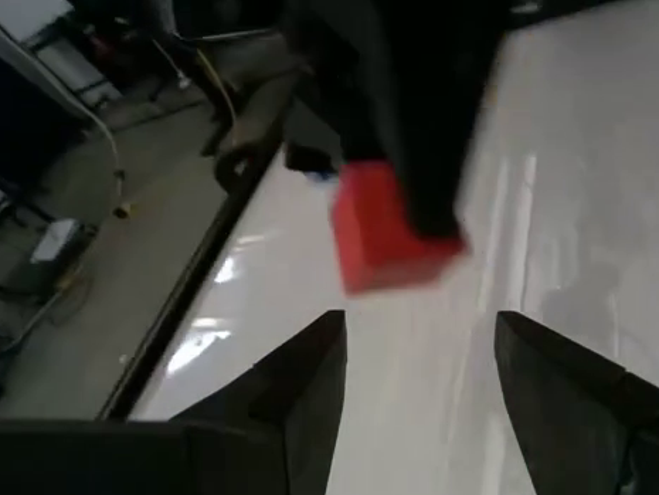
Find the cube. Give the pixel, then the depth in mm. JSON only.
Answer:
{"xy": [383, 248], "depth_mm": 120}

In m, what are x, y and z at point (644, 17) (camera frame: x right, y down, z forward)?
(0.296, -0.217, 0.409)

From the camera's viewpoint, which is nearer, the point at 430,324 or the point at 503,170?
the point at 430,324

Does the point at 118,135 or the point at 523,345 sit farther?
the point at 118,135

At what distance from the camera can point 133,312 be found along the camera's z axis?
7.837 ft

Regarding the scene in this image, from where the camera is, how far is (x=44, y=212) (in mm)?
4047

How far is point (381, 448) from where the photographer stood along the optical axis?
0.294m

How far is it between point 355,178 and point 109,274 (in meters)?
2.981

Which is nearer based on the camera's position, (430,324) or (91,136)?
(430,324)

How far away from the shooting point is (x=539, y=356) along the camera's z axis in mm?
78

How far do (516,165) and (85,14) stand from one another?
4188 mm

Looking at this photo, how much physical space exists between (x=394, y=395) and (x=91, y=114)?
5037mm

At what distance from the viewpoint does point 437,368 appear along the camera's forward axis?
0.308 m

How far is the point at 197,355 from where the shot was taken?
0.453m

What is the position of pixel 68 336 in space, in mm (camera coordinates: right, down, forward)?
(-1416, 488, 2594)

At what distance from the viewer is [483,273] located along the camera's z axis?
0.335m

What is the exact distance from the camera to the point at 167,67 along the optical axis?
4068 millimetres

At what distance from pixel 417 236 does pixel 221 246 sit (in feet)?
1.490
